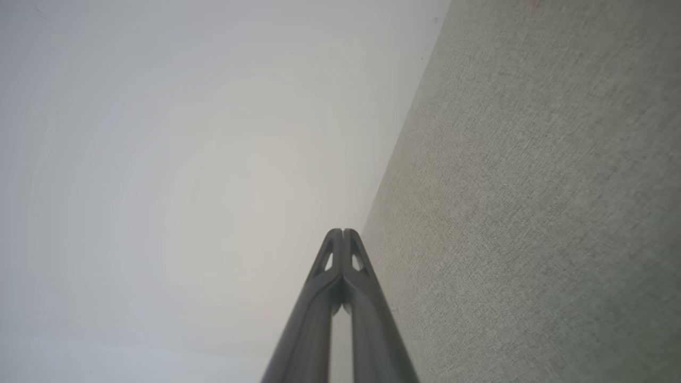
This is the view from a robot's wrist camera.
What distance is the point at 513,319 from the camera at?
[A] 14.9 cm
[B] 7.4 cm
[A]

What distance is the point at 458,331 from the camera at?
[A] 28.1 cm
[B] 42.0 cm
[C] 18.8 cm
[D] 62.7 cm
[C]

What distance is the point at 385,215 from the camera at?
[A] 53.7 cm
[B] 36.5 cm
[B]

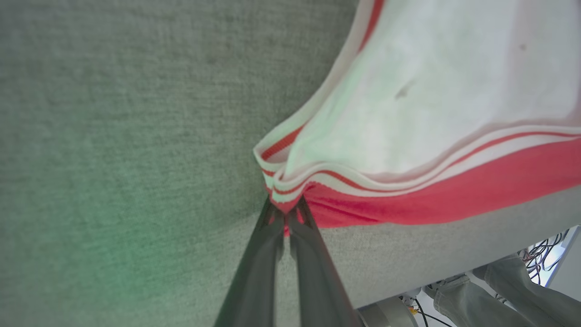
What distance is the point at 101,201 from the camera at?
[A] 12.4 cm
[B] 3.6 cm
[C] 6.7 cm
[C]

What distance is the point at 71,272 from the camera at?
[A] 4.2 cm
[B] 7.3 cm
[B]

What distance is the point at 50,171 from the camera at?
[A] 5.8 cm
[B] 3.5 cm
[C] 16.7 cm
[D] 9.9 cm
[A]

